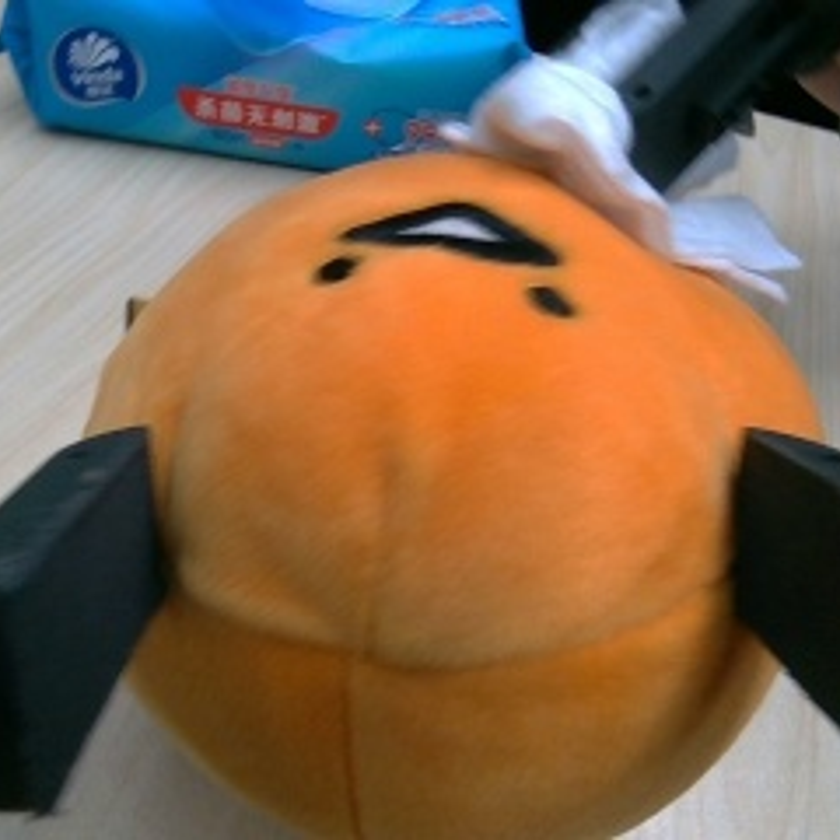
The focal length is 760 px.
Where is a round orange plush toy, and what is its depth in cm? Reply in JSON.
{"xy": [442, 390], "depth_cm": 7.6}
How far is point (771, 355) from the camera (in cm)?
10.4
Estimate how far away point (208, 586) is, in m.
0.08
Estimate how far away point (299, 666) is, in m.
0.08
